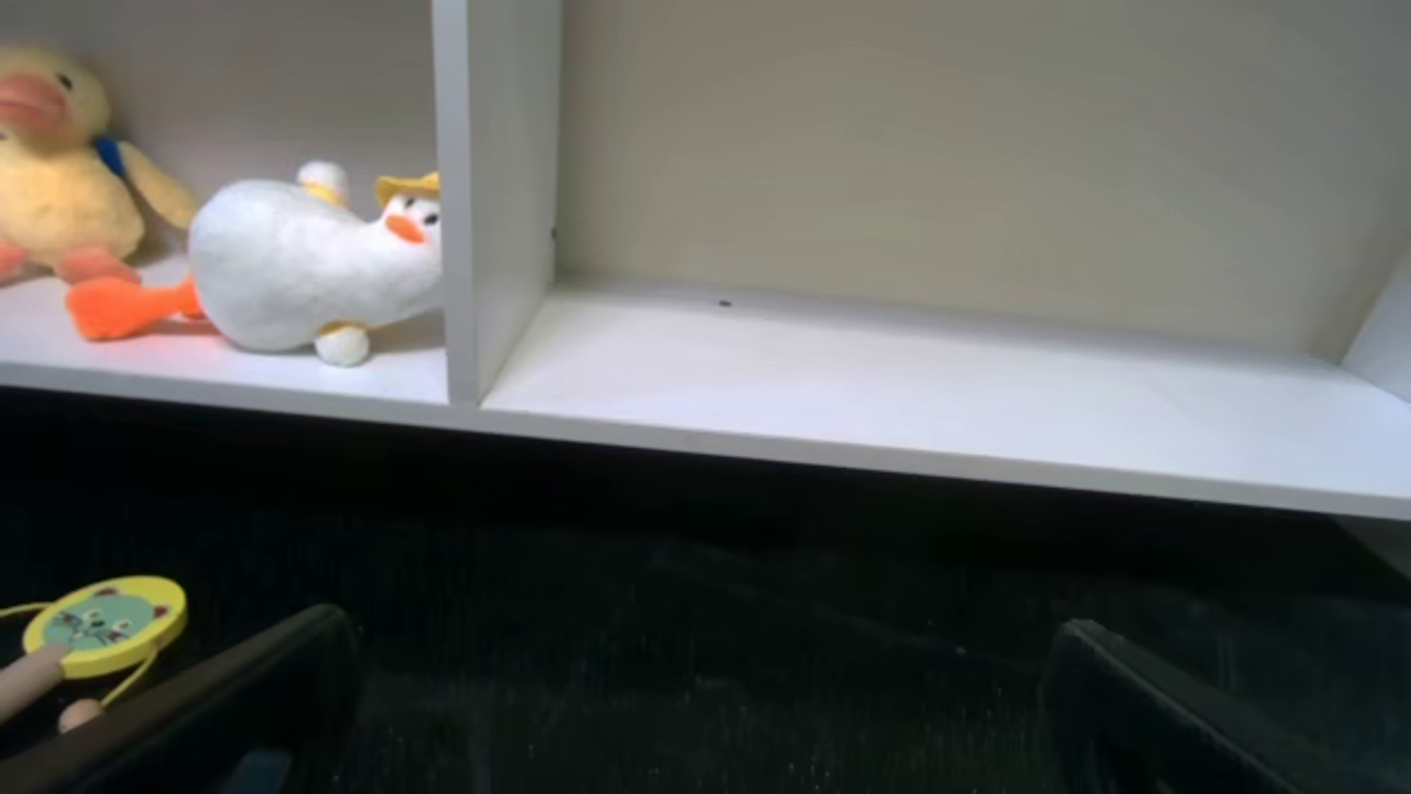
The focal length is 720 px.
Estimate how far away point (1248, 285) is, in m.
0.467
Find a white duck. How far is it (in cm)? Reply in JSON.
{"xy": [311, 276], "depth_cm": 29.8}
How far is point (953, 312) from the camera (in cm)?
47.5
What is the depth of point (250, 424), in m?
0.452
